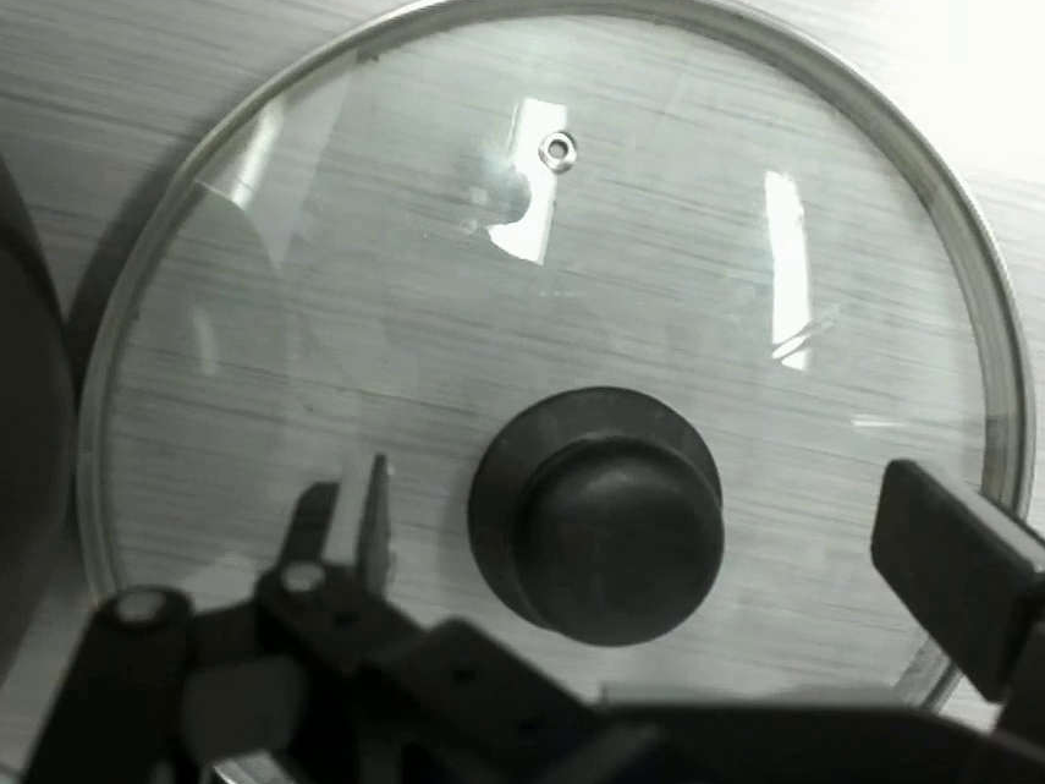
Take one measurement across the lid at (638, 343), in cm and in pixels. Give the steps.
Physical span ~ 24.4 cm
Edges: (139, 239), (1030, 426)
Span in pixels = sqrt((1030 - 139)**2 + (426 - 239)**2) = 910 px
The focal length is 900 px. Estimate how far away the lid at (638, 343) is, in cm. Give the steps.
Depth = focal length * physical span / span in pixels = 900 * 24.4 / 910 = 24.1 cm
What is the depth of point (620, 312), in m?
0.235
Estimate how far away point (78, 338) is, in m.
0.227
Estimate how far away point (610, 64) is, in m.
0.223
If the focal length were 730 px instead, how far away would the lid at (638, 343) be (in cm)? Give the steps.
Depth = focal length * physical span / span in pixels = 730 * 24.4 / 910 = 19.6 cm
